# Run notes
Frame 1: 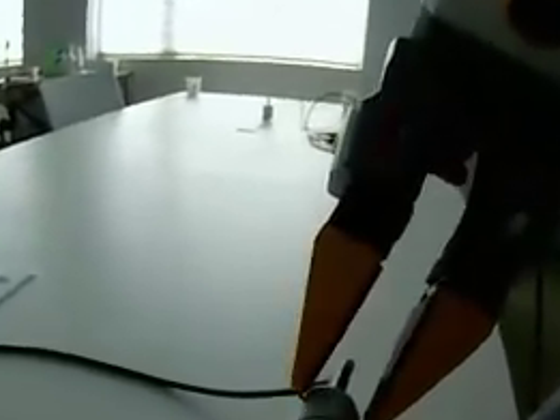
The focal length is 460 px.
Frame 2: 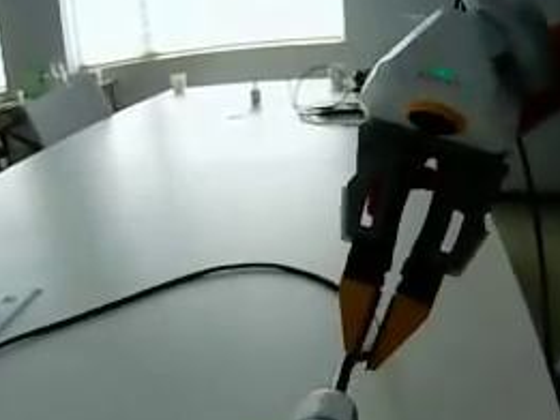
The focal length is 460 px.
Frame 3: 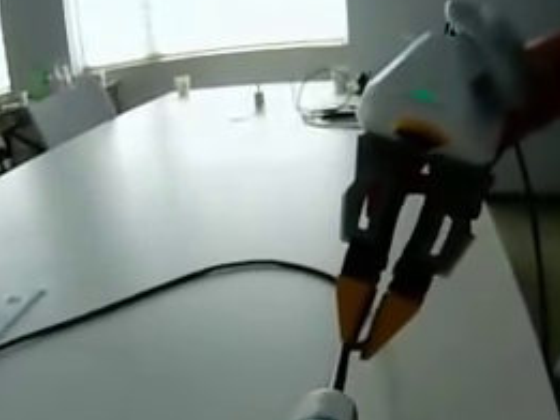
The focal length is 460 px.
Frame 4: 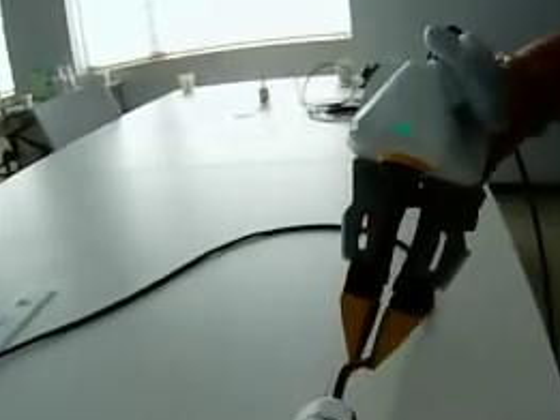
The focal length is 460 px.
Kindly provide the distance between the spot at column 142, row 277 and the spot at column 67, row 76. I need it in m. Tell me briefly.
roughly 2.90 m
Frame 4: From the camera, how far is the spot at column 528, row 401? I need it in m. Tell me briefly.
Depth: 0.29 m.
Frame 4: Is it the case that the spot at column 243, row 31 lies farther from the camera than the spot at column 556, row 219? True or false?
True.
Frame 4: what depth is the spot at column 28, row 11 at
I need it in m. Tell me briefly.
Approximately 2.84 m.
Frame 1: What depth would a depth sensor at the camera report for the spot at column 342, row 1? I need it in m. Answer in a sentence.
The camera is 2.28 m from the spot at column 342, row 1.
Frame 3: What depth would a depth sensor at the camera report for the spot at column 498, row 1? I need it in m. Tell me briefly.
Somewhere near 1.92 m.
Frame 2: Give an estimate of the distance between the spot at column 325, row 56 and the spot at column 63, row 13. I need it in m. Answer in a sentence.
I'd say 1.86 m.
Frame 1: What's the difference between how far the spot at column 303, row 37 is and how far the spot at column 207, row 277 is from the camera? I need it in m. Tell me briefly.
Roughly 1.86 m.
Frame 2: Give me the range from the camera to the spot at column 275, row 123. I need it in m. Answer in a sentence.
The depth is 1.22 m.
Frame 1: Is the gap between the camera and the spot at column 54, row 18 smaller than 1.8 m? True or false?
False.
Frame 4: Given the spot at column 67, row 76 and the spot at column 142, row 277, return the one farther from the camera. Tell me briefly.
The spot at column 67, row 76, by depth.
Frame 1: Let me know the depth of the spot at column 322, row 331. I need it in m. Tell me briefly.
Depth: 0.13 m.
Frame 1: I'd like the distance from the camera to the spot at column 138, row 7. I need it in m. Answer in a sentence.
It's about 2.69 m away.
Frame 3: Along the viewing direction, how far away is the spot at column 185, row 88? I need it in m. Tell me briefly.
Maybe 2.06 m.
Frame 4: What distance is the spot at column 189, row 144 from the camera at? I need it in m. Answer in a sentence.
That's 1.12 m.
